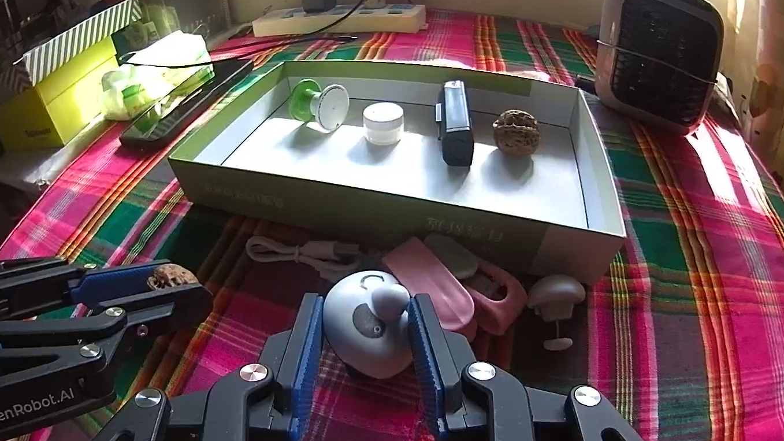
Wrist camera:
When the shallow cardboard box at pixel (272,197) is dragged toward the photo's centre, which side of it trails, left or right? left
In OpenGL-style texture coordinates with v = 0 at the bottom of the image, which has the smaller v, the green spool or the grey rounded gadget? the grey rounded gadget
